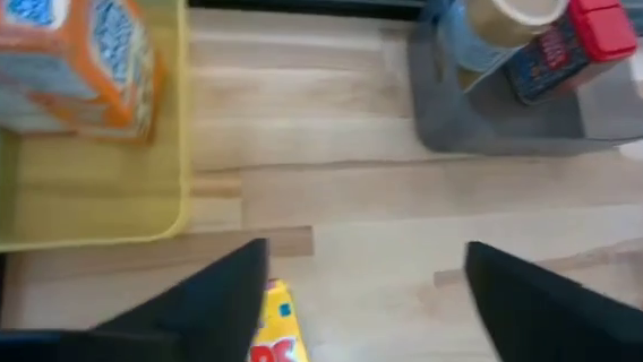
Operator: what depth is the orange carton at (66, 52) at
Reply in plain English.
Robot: The camera is 6.4 in from the orange carton at (66, 52).
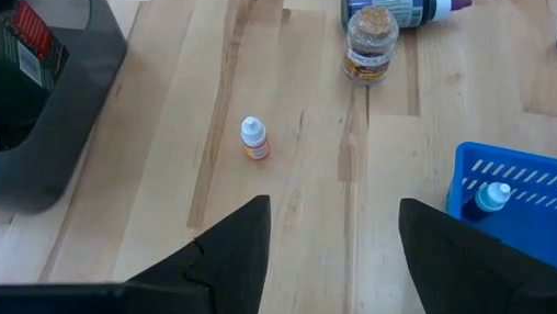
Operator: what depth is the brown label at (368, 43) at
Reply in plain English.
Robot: The camera is 10.4 in from the brown label at (368, 43).
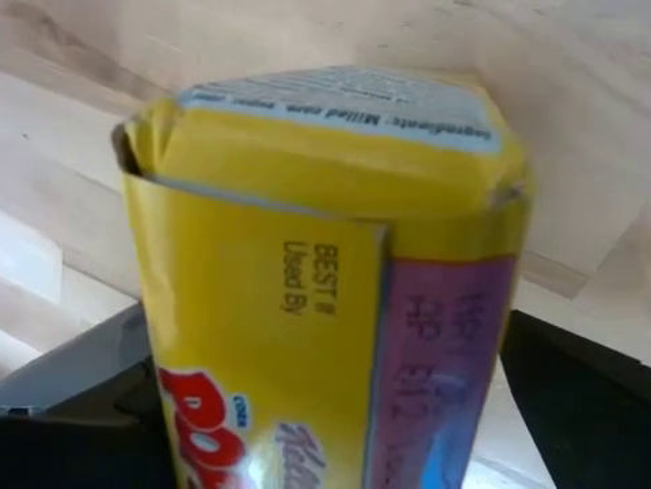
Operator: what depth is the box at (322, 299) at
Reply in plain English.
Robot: The camera is 2.0 in from the box at (322, 299).
